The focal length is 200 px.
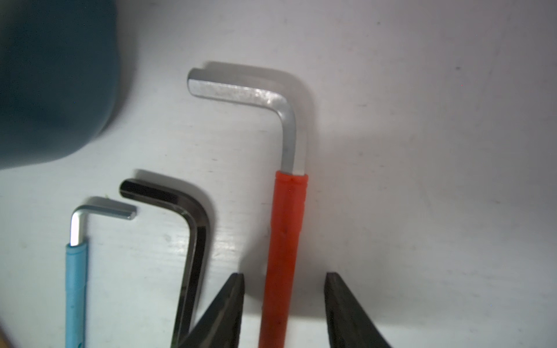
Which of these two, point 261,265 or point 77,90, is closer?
point 77,90

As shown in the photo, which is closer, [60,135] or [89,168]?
[60,135]

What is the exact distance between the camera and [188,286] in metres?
0.093

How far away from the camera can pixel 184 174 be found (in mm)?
89

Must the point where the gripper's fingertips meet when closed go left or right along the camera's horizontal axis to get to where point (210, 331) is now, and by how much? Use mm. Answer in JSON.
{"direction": "left", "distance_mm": 23}

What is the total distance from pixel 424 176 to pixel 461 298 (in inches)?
2.45

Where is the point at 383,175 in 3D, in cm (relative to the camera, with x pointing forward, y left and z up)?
(8.9, -4.8, -0.1)

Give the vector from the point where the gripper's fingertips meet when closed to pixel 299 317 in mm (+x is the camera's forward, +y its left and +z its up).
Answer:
(5, -10, -18)

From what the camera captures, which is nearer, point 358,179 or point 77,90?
point 77,90

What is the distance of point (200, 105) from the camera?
8.3 cm

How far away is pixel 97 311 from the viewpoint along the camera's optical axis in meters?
0.104

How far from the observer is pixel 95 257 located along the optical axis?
0.098m

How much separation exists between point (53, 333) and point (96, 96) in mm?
127

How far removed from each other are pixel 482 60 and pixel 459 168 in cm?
4.2

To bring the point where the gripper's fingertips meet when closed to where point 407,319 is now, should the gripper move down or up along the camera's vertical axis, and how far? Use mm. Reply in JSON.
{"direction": "down", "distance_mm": 19}

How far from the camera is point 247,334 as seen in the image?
102 mm

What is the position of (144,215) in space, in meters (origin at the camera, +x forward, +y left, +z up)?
(0.093, 0.064, -0.019)

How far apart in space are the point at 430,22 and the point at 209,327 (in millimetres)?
135

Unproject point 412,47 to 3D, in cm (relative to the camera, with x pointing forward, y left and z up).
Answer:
(8.0, -5.5, 4.8)

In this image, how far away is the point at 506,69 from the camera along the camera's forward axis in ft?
0.262

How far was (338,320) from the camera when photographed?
7.8 centimetres

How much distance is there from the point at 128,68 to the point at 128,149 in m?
0.032

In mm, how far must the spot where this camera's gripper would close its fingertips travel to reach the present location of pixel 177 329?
56

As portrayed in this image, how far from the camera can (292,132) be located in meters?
0.081

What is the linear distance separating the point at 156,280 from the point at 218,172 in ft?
0.206
